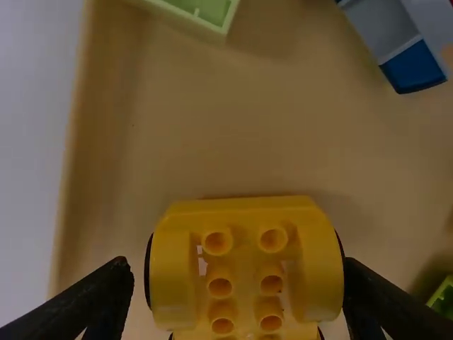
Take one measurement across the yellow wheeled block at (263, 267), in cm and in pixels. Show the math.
Physical size ~ 5.6 cm
Edges: (148, 267), (342, 267)
Size in pixels = 342 - 148 = 194 px
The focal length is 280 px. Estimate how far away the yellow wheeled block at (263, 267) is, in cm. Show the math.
Depth = focal length * physical size / size in pixels = 280 * 5.6 / 194 = 8.1 cm
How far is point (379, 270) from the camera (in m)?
0.117
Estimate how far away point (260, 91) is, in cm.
9.2
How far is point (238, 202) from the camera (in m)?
0.095
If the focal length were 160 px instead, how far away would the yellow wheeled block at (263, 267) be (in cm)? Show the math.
Depth = focal length * physical size / size in pixels = 160 * 5.6 / 194 = 4.6 cm
